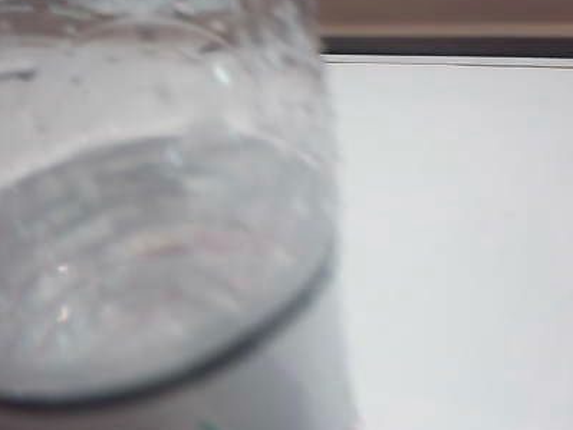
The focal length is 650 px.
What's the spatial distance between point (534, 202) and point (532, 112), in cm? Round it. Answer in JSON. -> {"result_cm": 11}
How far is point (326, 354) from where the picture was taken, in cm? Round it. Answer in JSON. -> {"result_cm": 25}
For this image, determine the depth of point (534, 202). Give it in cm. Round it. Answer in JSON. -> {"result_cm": 33}
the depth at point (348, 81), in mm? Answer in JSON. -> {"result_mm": 506}
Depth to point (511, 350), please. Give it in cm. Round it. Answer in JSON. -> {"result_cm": 24}
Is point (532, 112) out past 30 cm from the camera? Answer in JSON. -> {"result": true}
